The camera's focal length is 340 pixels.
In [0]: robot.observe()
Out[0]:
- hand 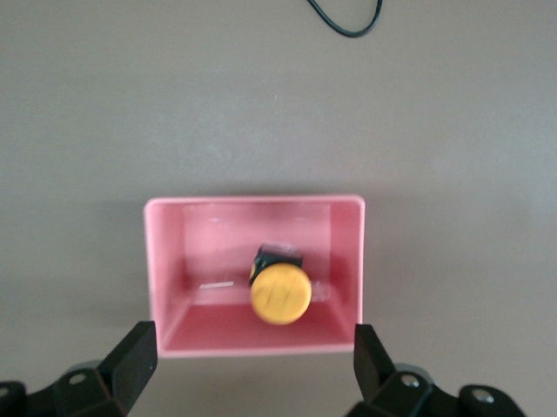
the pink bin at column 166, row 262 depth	24.5 cm
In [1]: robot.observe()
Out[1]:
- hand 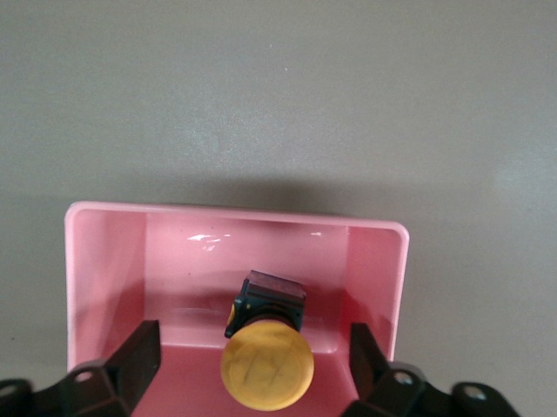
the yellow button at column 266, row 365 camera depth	13.5 cm
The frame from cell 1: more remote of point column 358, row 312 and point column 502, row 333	point column 502, row 333
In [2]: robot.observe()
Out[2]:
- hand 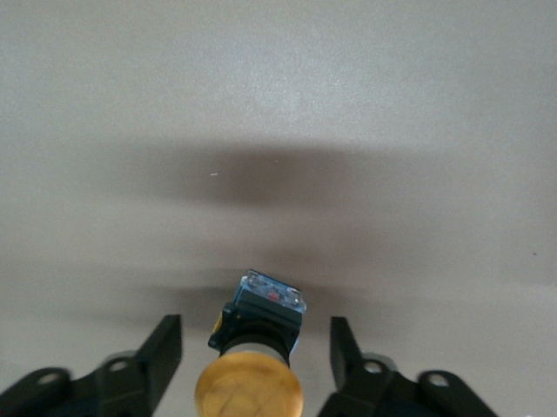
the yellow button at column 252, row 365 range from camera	11.1 cm
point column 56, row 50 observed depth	16.6 cm
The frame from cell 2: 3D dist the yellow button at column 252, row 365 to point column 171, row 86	13.5 cm
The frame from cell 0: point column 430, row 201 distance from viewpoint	30.2 cm
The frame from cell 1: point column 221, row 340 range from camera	22.0 cm
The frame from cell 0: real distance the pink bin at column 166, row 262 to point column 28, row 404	14.8 cm
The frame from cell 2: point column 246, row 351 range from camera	11.6 cm
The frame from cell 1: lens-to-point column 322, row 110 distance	20.5 cm
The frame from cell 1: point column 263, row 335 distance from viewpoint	13.7 cm
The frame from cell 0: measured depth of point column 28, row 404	9.8 cm
